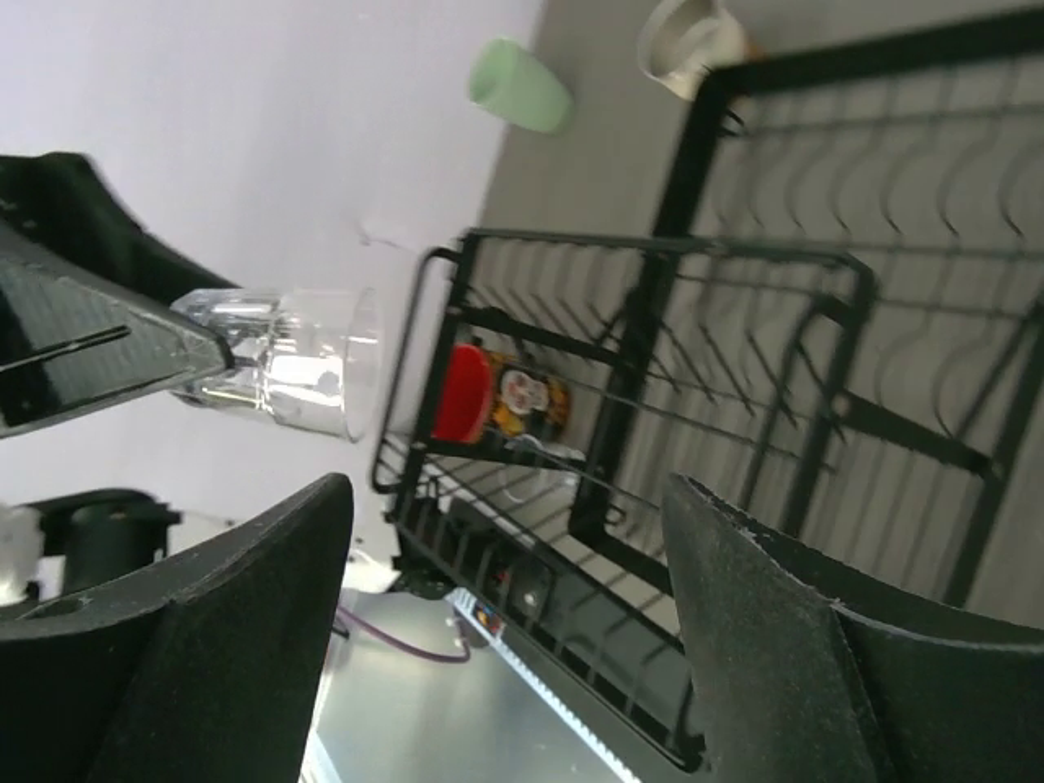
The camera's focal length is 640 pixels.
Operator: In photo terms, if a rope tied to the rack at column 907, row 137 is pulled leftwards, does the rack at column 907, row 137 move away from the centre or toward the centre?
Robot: toward the centre
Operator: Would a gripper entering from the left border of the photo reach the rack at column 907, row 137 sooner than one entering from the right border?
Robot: no
